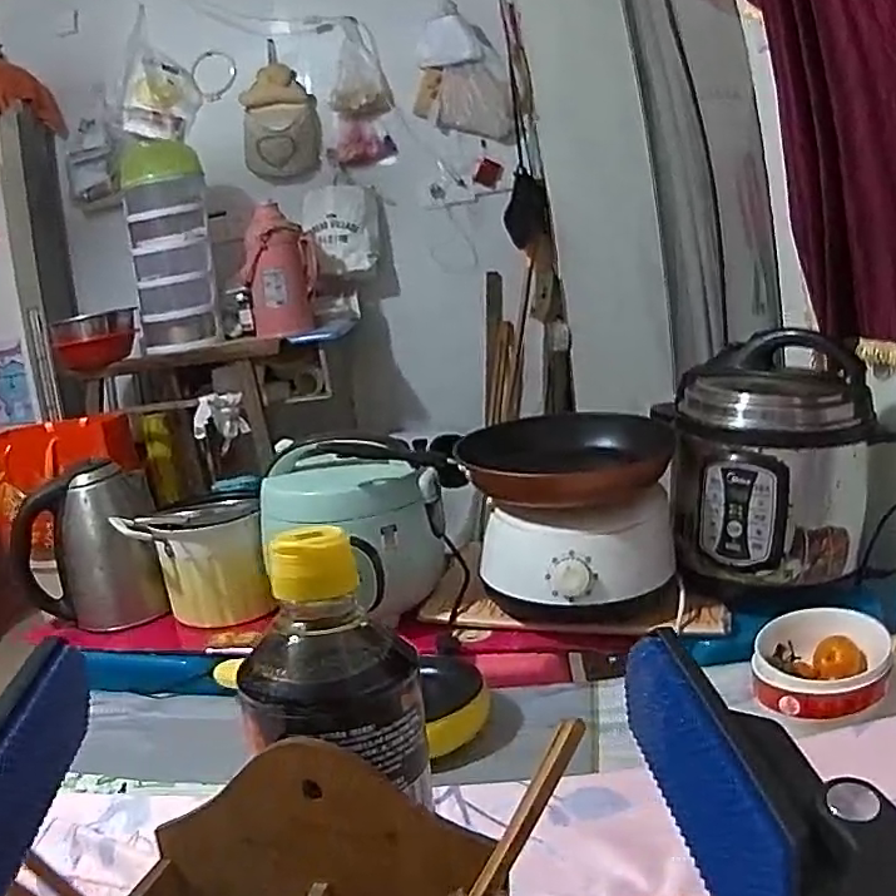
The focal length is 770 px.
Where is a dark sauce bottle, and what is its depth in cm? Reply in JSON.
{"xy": [325, 686], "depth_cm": 28.0}
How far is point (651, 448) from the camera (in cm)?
80.0
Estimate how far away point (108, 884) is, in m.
0.436
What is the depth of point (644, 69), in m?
1.897
